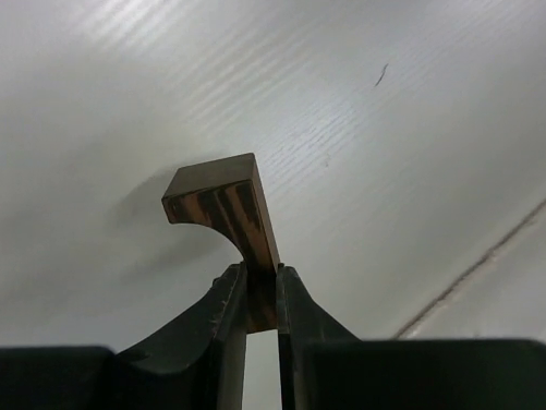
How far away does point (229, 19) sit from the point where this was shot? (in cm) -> Its depth is about 17.8 cm.
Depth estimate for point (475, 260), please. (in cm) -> Approximately 27.1 cm.
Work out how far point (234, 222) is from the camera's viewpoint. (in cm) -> Approximately 13.7 cm.
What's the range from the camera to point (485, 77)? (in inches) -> Depth: 9.1 in.
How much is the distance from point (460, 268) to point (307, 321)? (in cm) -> Around 21.0 cm.
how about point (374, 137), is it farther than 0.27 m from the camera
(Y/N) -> N
